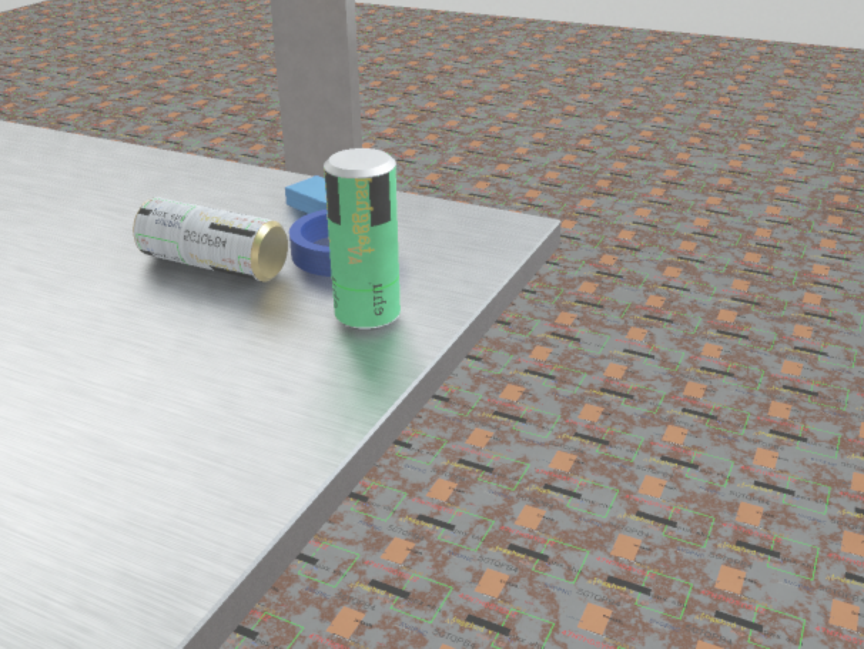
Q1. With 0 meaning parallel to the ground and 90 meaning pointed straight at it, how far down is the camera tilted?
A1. around 30 degrees

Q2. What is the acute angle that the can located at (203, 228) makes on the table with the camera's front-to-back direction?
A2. around 64 degrees

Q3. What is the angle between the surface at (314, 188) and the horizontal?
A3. around 1 degree

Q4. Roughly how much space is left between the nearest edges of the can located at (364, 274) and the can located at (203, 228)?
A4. around 8 cm

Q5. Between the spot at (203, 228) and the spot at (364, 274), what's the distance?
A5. around 18 cm

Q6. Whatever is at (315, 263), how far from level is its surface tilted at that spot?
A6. around 90 degrees

